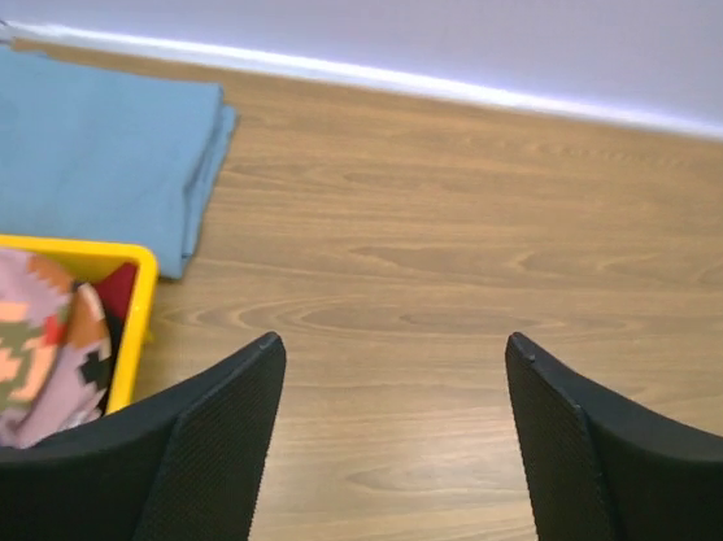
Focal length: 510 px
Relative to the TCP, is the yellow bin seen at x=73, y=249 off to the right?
No.
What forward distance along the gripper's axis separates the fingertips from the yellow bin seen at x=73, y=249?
Approximately 18.9 centimeters.
